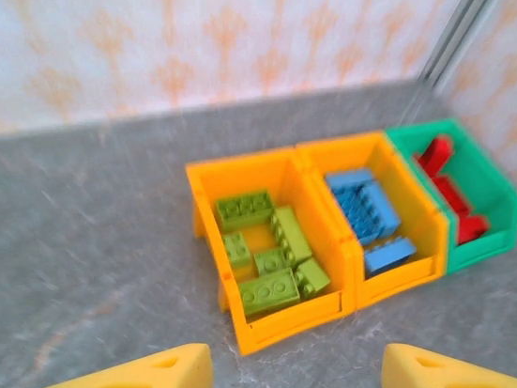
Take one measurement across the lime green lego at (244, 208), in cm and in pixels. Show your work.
Physical size ~ 3.6 cm
Edge pixels: (241, 195), (249, 225)
Apparent size = sqrt((249 - 241)**2 + (225 - 195)**2) = 31 px
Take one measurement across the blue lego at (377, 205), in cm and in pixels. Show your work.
Physical size ~ 6.9 cm
Edge pixels: (367, 183), (391, 233)
Apparent size = sqrt((391 - 367)**2 + (233 - 183)**2) = 55 px
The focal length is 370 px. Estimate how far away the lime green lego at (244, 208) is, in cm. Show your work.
Distance from the camera = focal length * physical size / apparent size = 370 * 3.6 / 31 = 43.0 cm
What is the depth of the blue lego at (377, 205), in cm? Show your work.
Distance from the camera = focal length * physical size / apparent size = 370 * 6.9 / 55 = 46.4 cm
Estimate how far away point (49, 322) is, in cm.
33.1
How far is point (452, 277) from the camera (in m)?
0.451
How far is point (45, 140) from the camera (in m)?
0.440
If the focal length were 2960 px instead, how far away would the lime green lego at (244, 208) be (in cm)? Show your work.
Distance from the camera = focal length * physical size / apparent size = 2960 * 3.6 / 31 = 343.7 cm
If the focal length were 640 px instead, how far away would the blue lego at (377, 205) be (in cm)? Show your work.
Distance from the camera = focal length * physical size / apparent size = 640 * 6.9 / 55 = 80.3 cm
